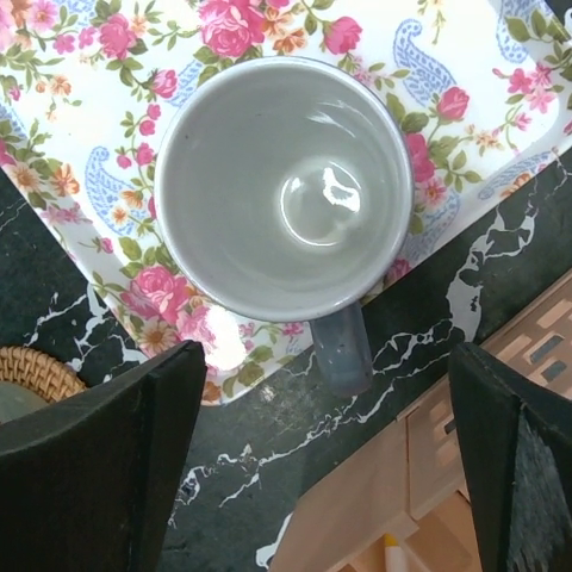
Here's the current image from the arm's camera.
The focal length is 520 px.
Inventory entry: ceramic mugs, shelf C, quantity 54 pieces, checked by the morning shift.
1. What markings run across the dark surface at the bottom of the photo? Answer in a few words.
White marble-like veins
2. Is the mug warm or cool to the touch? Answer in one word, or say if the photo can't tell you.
Unknown
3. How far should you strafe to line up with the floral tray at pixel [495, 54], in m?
0.068 meters right
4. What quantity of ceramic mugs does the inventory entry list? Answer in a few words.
54 pieces
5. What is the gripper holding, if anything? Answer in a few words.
Nothing, its jaws are open
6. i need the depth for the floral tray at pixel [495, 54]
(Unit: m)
0.209 meters
